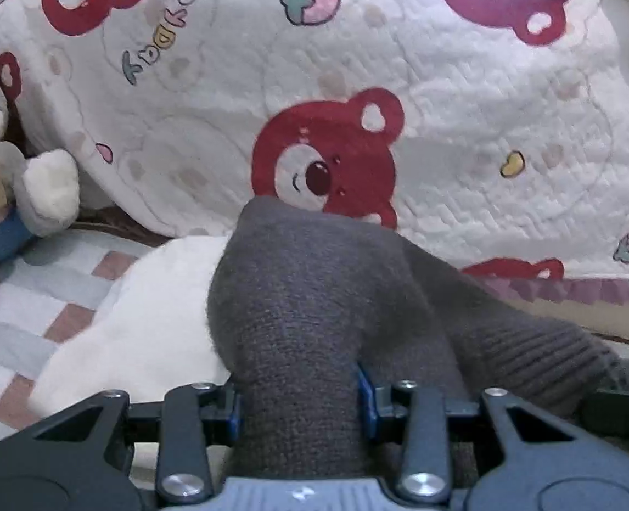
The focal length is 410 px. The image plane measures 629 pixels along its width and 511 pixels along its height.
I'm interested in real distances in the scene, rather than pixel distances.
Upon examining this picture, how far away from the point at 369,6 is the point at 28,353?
2.063 ft

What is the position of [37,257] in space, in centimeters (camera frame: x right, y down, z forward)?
(-45.4, 0.0, 56.4)

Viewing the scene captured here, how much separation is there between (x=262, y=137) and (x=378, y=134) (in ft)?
0.536

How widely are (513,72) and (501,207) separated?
201 mm

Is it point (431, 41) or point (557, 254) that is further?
point (557, 254)

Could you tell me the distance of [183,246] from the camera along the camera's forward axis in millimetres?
520

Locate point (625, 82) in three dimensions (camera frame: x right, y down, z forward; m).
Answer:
(0.467, -0.263, 0.442)

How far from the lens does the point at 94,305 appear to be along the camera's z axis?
1.698 feet

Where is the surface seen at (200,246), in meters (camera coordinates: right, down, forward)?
(-0.149, -0.013, 0.527)

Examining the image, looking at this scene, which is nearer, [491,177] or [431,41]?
[431,41]

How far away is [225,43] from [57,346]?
46.3 cm

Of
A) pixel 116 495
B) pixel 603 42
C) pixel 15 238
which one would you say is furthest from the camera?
pixel 15 238

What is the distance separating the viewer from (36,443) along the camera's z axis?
0.202 ft

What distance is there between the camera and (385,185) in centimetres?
58.1

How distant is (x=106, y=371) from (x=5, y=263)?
378mm

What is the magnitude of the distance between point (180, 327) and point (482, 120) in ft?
1.515

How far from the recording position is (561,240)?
57.4 cm

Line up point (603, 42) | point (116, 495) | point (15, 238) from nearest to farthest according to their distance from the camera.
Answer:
point (116, 495) → point (603, 42) → point (15, 238)

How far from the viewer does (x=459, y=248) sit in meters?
0.607

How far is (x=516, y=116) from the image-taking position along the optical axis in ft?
1.631

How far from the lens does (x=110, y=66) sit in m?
0.531

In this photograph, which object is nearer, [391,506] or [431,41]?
[391,506]

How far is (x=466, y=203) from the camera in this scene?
1.889ft
